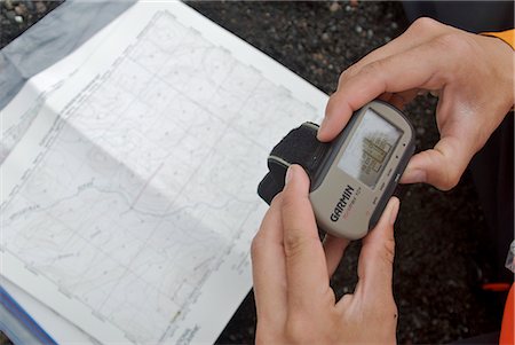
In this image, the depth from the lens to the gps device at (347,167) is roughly 619 mm.
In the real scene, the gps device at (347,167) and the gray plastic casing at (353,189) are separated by 13 mm, point to point.
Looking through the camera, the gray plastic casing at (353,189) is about 619 mm away.
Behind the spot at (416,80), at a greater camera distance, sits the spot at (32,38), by 119 mm.
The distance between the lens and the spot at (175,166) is 753 mm.
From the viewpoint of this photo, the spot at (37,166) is 735 mm away.
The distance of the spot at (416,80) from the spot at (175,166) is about 194 mm.
